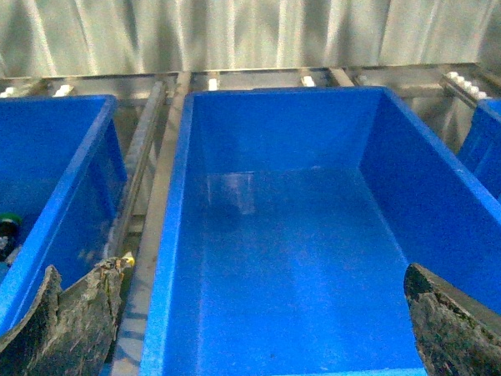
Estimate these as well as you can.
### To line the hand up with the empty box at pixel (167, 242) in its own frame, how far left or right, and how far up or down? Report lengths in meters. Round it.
left: 0.08 meters, down: 0.14 meters

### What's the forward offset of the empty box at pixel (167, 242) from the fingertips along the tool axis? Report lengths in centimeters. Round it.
20 centimeters

